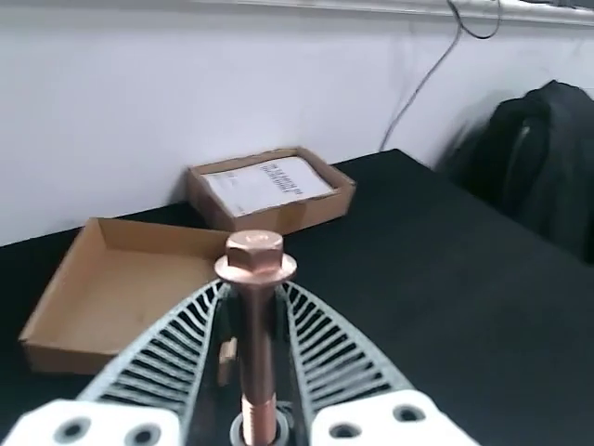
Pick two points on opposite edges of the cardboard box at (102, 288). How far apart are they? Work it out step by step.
Real size ≈ 17.3 cm
Opposite edges: (25, 350), (179, 227)
Size in the image = √((179 − 25)² + (350 − 227)²) = 197 px
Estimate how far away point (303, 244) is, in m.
0.509
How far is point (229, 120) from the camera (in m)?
0.539
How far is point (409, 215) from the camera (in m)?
0.607
